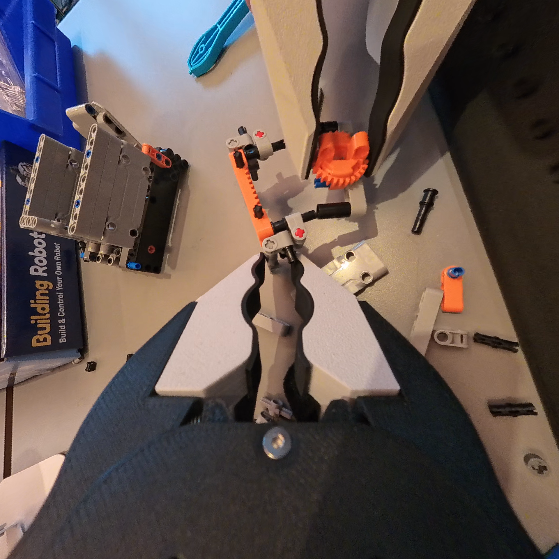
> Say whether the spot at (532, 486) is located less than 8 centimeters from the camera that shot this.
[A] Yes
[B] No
[B] No
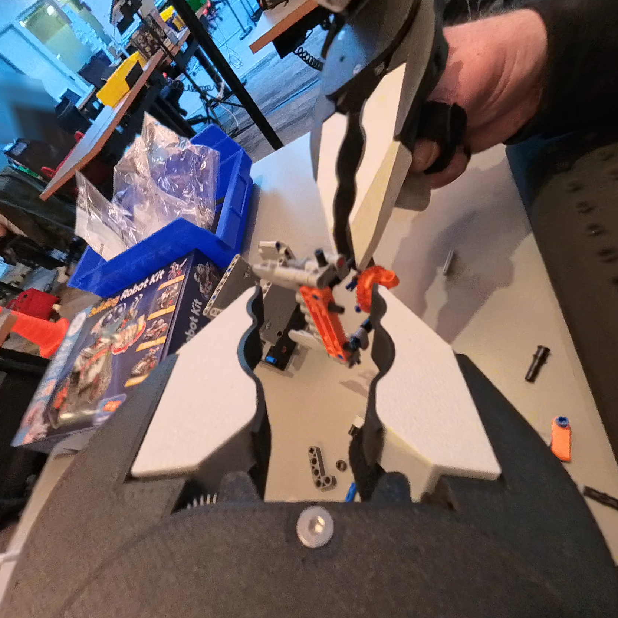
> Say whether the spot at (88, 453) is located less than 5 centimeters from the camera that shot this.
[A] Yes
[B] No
[B] No
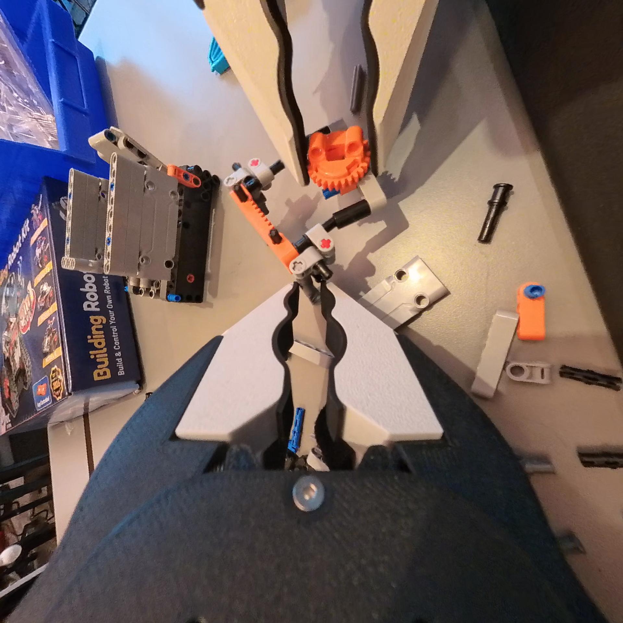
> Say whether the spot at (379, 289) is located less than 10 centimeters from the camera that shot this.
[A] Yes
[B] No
[B] No
